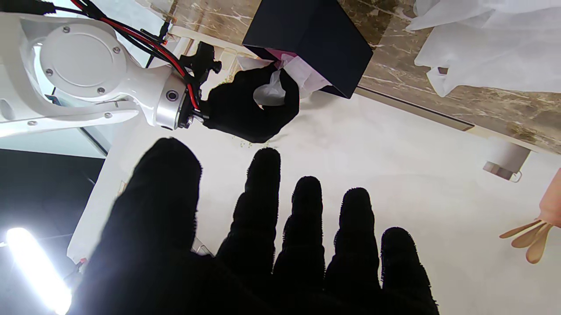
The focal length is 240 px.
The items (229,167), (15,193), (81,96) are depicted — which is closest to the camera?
(81,96)

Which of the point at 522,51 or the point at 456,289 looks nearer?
the point at 522,51

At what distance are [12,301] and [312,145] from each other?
239.5 cm

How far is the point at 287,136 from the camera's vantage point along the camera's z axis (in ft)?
2.310

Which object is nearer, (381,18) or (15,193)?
(381,18)

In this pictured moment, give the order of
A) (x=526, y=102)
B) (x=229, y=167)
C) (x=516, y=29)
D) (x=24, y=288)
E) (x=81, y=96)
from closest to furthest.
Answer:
1. (x=516, y=29)
2. (x=81, y=96)
3. (x=526, y=102)
4. (x=229, y=167)
5. (x=24, y=288)

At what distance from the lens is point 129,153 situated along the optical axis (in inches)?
43.52

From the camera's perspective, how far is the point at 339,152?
2.049 ft

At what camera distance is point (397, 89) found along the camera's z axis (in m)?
0.446

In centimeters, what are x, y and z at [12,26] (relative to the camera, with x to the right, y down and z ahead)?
(-26.3, -13.1, 22.5)

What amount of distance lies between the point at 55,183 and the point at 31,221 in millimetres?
450

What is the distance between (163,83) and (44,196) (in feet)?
9.980

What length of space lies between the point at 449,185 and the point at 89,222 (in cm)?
161.7

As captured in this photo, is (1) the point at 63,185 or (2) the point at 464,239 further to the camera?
(1) the point at 63,185

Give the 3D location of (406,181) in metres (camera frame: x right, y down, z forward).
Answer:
(0.277, 0.046, 0.541)

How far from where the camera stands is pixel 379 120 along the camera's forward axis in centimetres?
58.1

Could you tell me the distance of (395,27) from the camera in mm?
265

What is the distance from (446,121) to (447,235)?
0.234 meters

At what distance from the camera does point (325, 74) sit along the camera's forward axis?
304mm

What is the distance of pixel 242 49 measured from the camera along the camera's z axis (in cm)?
74.3

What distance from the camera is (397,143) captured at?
0.558 metres

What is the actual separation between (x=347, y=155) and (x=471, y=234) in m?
0.299

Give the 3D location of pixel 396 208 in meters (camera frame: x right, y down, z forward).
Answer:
(0.255, 0.107, 0.543)
